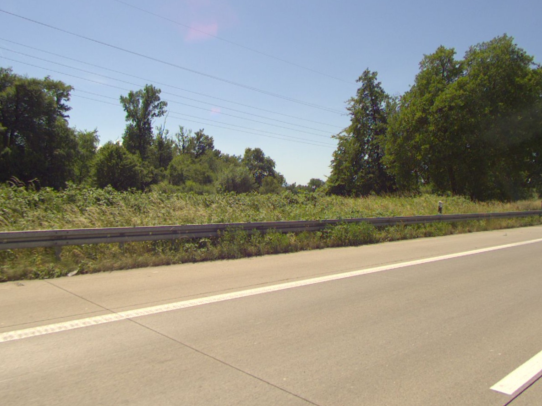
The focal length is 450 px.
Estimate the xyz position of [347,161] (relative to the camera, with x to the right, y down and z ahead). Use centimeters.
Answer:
(812, -433, 4979)

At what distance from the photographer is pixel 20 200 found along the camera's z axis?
10.5 m

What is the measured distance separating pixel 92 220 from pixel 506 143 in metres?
31.4

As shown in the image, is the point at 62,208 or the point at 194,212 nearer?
the point at 62,208

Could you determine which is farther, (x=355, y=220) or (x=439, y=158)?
(x=439, y=158)

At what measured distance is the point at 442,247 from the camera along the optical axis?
13041mm

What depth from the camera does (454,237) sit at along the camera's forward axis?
16.3m

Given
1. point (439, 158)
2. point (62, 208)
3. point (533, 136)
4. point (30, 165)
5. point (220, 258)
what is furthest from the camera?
point (30, 165)

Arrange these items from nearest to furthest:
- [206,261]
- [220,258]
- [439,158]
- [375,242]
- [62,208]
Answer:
[206,261]
[220,258]
[62,208]
[375,242]
[439,158]

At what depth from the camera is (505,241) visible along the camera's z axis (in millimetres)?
14831

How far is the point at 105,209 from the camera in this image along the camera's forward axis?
39.6ft

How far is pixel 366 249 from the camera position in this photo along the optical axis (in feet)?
40.6

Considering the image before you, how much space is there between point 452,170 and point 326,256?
27499 mm

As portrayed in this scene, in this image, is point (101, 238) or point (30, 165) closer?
point (101, 238)

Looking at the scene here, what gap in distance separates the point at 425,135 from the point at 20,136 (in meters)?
66.6

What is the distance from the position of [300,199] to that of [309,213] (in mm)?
4125

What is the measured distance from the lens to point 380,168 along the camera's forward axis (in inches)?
1921

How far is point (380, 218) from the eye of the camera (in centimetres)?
1648

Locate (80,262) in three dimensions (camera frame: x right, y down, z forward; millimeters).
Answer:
(-3606, 1086, 8313)

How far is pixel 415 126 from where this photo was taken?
1543 inches

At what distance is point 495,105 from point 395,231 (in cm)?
2180

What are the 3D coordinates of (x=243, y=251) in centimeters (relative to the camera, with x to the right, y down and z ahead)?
(-68, 112, 1110)

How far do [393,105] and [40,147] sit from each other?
195 feet
